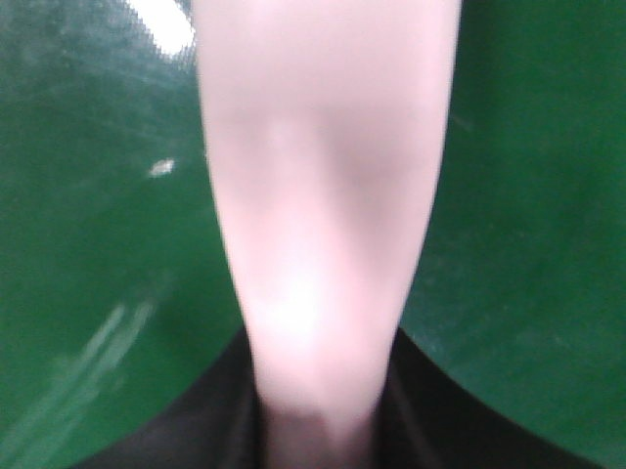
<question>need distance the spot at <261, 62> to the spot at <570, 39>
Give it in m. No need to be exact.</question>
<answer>0.10 m</answer>
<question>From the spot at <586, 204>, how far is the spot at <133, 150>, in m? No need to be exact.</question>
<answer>0.13 m</answer>
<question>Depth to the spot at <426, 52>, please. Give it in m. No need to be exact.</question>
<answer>0.08 m</answer>
